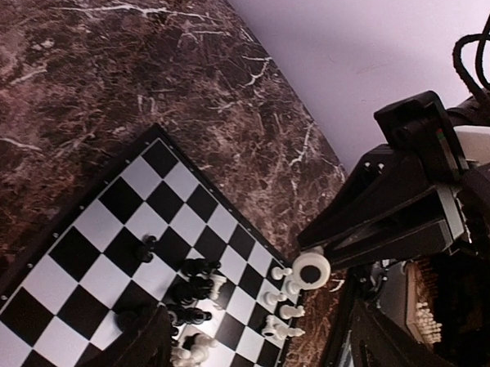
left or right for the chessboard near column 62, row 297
The chessboard near column 62, row 297? left.
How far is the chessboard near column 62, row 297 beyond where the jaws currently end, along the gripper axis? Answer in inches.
Around 1.6 in to go.
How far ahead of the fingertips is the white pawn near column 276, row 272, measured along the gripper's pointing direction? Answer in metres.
Approx. 0.179 m.
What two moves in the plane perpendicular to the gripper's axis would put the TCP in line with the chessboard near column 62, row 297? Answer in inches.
Move 5.5 in left and 2.3 in down.
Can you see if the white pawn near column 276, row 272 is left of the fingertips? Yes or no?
no
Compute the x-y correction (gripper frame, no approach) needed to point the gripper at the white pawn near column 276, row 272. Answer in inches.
It's 0.9 in right and 5.9 in down.
